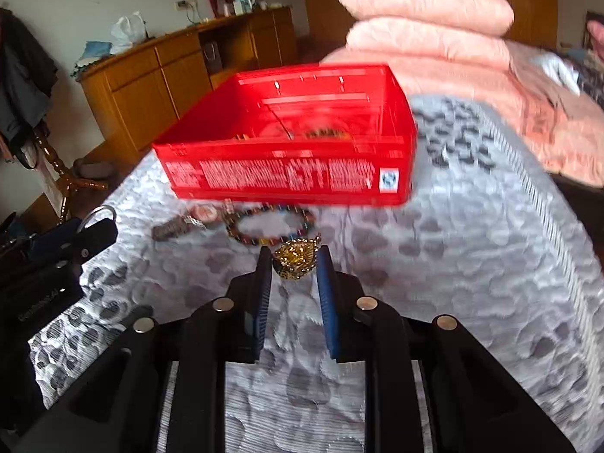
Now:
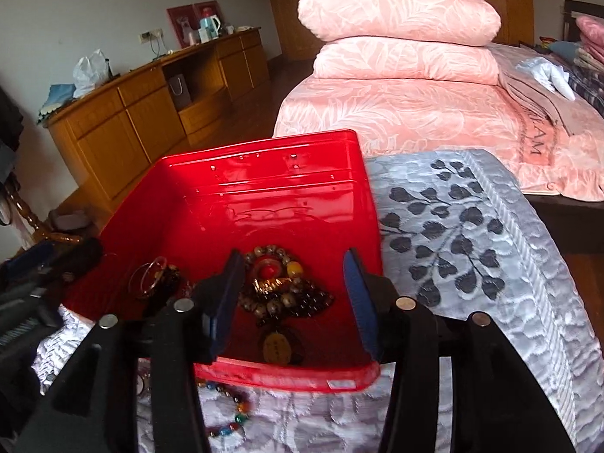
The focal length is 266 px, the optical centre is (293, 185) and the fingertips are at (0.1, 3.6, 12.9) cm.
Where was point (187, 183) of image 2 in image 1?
[250, 98]
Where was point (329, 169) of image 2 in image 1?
[367, 95]
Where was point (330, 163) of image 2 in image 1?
[368, 91]
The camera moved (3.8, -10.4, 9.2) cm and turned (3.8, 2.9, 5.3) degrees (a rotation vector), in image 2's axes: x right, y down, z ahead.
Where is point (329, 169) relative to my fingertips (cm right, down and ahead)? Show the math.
Same point in image 1: (367, 95)
Lens distortion: too large to triangulate
Estimated depth ≈ 29.8 cm
Right of the camera = (x - centre x) * depth / focal length = (329 - 293) * 29.8 / 266 = 4.0 cm
Down from the camera = (y - centre y) * depth / focal length = (169 - 185) * 29.8 / 266 = -1.8 cm
From the fingertips = (right, down, depth) - fingertips = (4.0, -1.8, 29.8) - (0.1, 3.6, 12.9) = (3.9, -5.4, 16.9) cm
Would the fingertips close on that exact spot? no
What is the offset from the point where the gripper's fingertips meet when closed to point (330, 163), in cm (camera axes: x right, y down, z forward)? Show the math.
Same point in image 1: (368, 91)
Lens distortion: too large to triangulate
Estimated depth ≈ 29.3 cm
Right of the camera = (x - centre x) * depth / focal length = (330 - 293) * 29.3 / 266 = 4.1 cm
Down from the camera = (y - centre y) * depth / focal length = (163 - 185) * 29.3 / 266 = -2.4 cm
From the fingertips = (right, down, depth) - fingertips = (4.1, -2.4, 29.3) - (0.1, 3.6, 12.9) = (4.0, -6.0, 16.4) cm
Would the fingertips close on that exact spot? no
